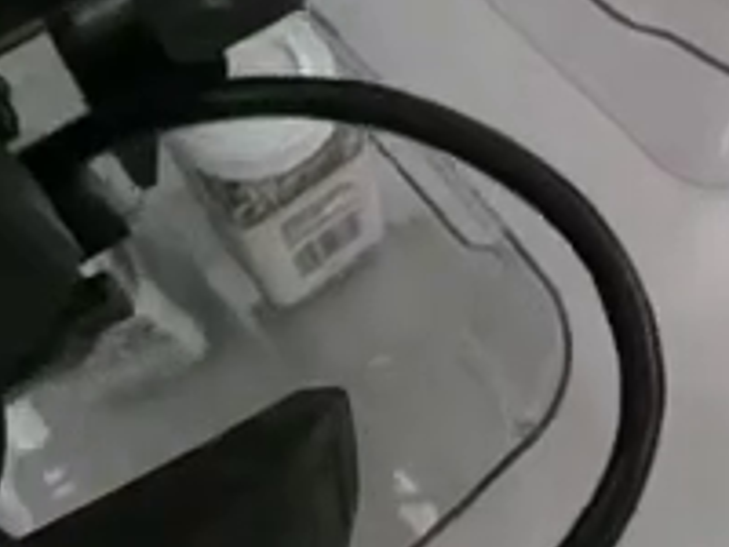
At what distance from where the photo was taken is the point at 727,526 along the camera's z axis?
36.4 cm

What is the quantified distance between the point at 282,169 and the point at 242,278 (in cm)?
11.0

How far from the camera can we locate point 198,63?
256 mm

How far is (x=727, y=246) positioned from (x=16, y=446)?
23.6 cm

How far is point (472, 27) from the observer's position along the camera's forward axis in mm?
429

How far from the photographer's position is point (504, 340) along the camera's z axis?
392 mm

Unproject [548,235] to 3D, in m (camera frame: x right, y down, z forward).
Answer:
(0.063, -0.013, 0.401)

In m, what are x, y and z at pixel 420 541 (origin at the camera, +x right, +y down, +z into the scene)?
(0.019, 0.083, 0.376)

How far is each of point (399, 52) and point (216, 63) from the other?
0.179 metres

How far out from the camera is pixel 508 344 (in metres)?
0.391

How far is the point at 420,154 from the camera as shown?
0.415m

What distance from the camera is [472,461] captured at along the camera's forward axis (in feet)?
1.252

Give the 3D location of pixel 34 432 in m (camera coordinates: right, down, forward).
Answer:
(-0.099, 0.049, 0.403)

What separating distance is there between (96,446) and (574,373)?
0.494 ft

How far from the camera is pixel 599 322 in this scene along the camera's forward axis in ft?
1.277

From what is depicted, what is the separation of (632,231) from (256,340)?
5.07 inches

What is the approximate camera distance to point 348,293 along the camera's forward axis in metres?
0.404
